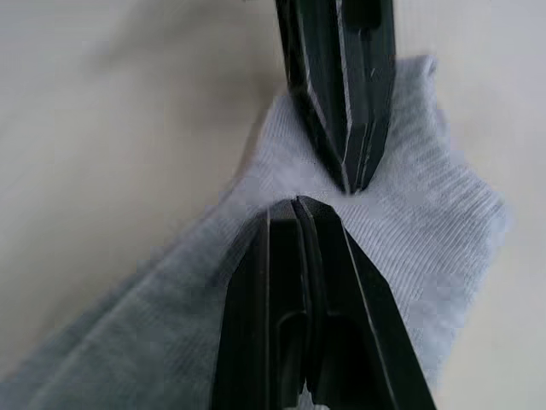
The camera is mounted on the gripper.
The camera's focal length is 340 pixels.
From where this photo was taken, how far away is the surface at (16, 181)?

0.104 m

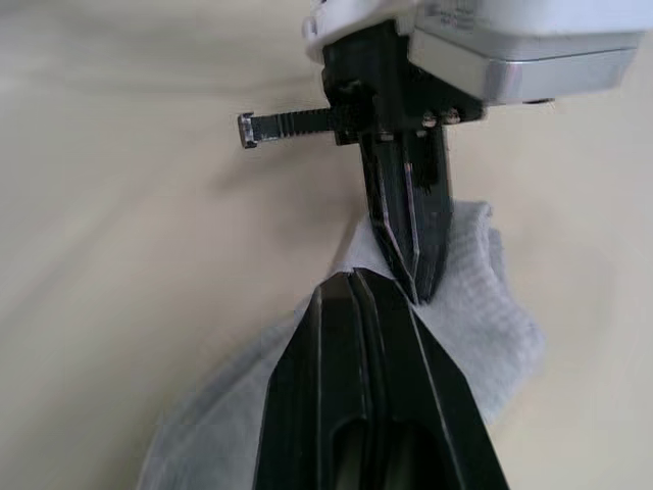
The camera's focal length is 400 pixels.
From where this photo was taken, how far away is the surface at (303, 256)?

0.169 m

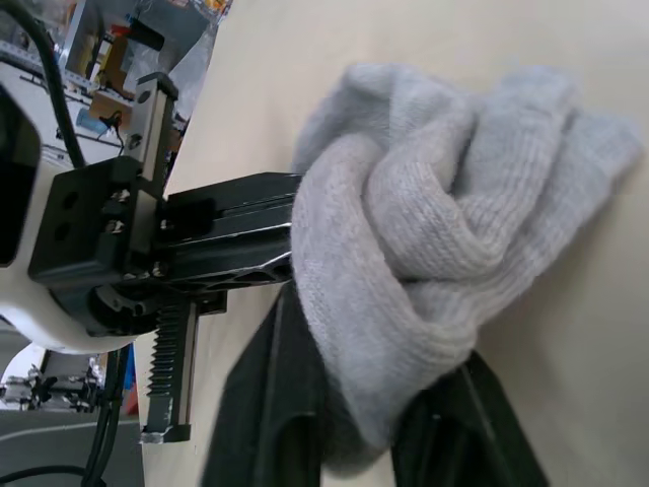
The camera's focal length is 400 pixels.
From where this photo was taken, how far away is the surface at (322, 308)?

0.064 m

